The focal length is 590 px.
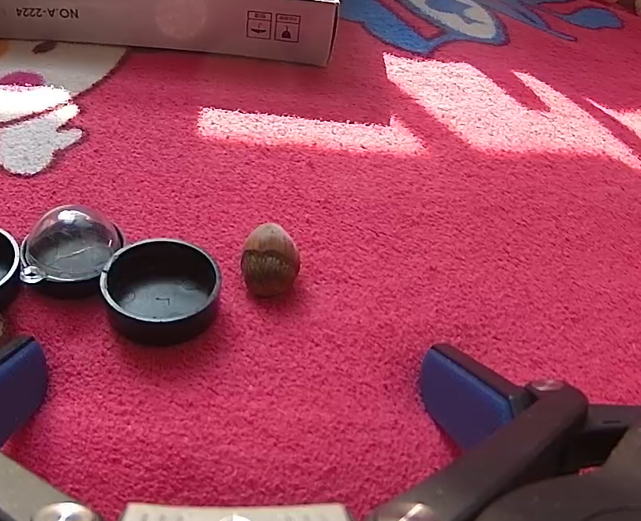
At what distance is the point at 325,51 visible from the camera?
28.4 cm

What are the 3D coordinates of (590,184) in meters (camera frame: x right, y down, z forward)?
(0.119, -0.030, 0.238)

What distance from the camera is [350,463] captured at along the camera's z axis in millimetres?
137

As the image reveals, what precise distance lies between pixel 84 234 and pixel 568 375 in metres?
0.152

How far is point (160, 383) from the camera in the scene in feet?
0.478

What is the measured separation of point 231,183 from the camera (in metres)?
0.212

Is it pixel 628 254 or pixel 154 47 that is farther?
pixel 154 47

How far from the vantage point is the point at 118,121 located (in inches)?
9.16

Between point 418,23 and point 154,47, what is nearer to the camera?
point 154,47

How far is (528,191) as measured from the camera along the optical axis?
0.751ft

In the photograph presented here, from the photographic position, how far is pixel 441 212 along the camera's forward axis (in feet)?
0.704

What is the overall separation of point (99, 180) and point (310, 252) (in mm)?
82

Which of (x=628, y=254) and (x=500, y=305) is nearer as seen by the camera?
(x=500, y=305)

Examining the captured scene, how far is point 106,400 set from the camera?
0.458ft

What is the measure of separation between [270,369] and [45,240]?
7.8cm

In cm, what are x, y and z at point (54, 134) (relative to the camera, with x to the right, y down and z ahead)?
(-10.7, -5.0, 21.8)

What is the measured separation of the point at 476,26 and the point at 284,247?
0.876ft

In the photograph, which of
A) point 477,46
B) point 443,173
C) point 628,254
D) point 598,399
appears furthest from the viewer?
point 477,46

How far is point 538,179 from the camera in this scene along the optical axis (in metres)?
0.235

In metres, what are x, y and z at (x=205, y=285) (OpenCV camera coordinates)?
(-0.033, 0.007, 0.166)

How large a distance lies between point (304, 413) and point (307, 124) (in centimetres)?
14.0

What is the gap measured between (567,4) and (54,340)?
0.465 metres

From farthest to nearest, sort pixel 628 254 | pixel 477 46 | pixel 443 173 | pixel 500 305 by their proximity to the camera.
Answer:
pixel 477 46 > pixel 443 173 > pixel 628 254 > pixel 500 305
